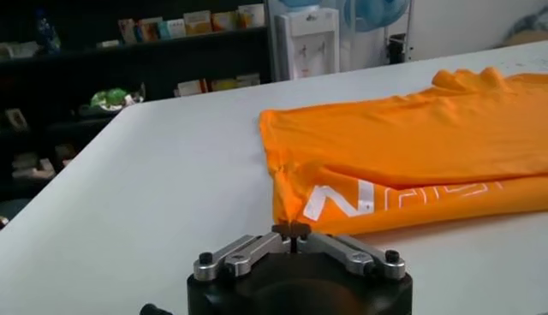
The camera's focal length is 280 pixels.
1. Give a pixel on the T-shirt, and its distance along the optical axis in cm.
<412, 145>, 36 cm
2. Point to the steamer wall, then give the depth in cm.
Steamer wall not visible
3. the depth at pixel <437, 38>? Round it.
201 cm
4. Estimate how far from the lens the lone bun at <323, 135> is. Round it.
Lone bun not found
